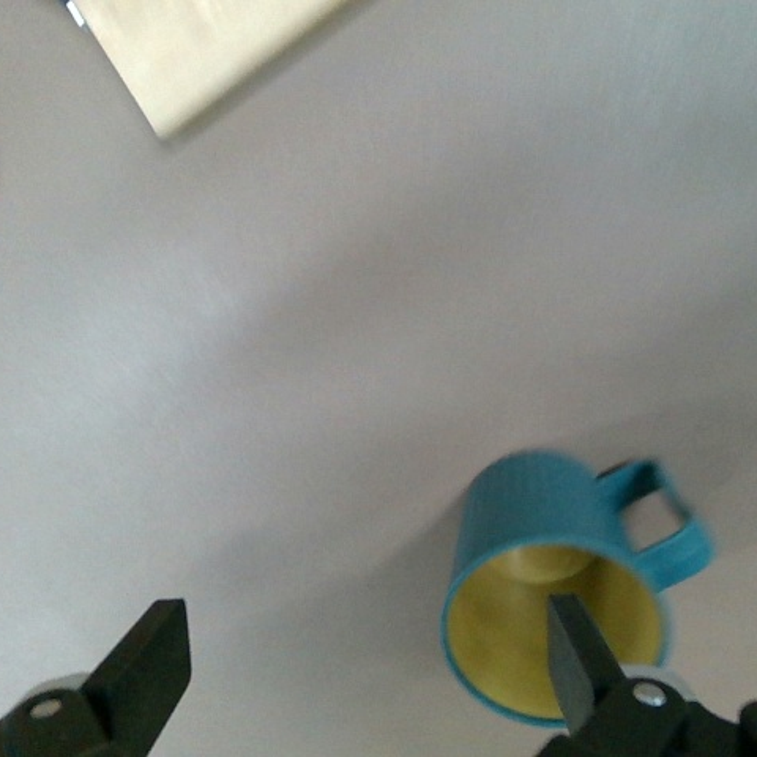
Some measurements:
To center on the wooden cutting board at [180, 54], the arm must translate left.
The separation between the fingertips and the mug measures 3.4 inches.
The side of the gripper that the handle is on is the right.
To aim directly at the wooden cutting board at [180, 54], the end effector must shift, in its own camera frame, up.
